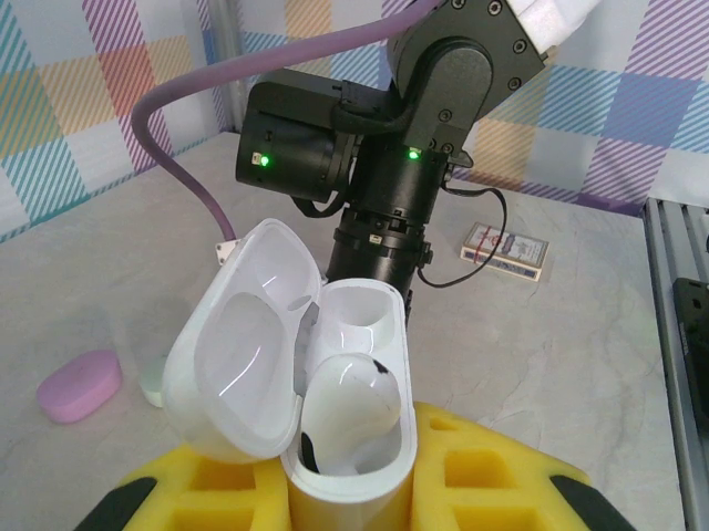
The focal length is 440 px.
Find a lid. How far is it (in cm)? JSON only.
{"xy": [264, 288], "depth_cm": 8.4}
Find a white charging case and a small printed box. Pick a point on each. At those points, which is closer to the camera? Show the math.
White charging case: at (239, 362), depth ≈ 6.7 cm
Small printed box: at (521, 254), depth ≈ 48.3 cm
Depths: 6.7 < 48.3
Answer: white charging case
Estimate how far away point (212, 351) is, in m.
0.063
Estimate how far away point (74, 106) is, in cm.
58.7
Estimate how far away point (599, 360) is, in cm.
38.5
